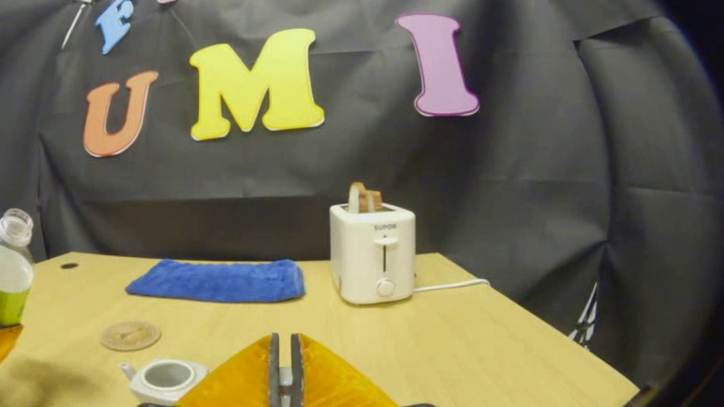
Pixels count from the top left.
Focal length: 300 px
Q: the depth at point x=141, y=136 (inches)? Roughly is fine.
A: 26
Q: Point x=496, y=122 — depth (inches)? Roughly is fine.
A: 25
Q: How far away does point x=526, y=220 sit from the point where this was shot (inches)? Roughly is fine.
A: 25
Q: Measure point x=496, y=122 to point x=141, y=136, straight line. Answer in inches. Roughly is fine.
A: 37
